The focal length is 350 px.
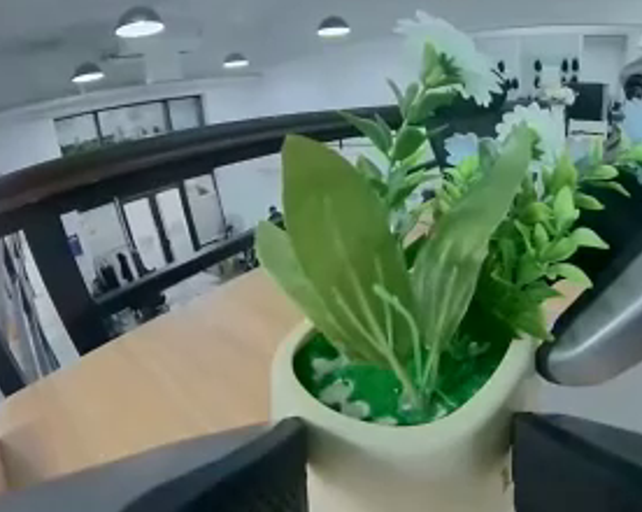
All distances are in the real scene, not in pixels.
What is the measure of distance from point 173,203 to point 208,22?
399.4cm

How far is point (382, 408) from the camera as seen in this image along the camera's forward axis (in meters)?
0.10

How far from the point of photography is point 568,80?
542.1cm

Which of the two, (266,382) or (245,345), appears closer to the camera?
(266,382)

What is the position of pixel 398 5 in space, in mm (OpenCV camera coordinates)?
(1163, -4355, 5218)

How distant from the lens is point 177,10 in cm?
536.1

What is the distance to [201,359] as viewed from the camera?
44.8cm

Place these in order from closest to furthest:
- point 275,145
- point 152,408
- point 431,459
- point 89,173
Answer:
1. point 431,459
2. point 152,408
3. point 89,173
4. point 275,145

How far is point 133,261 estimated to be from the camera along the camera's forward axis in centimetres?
745.1

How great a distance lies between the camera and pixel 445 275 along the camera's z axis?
93 mm

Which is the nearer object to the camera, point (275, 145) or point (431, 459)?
point (431, 459)

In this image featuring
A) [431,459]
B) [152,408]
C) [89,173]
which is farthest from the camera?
[89,173]

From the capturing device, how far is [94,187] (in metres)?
0.53

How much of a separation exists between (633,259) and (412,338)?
81mm

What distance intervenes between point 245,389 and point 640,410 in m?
0.40

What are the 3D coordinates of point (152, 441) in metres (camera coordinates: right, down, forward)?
(-0.179, 0.186, 0.335)

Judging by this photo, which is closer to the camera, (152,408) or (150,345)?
(152,408)

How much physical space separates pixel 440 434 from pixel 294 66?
7915 mm

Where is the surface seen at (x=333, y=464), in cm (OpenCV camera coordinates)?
(0.2, 5.8, 9.1)

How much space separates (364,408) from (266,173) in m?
8.48

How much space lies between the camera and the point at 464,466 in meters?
0.08

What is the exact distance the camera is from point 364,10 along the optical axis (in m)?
5.54

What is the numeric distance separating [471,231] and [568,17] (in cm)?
646.9
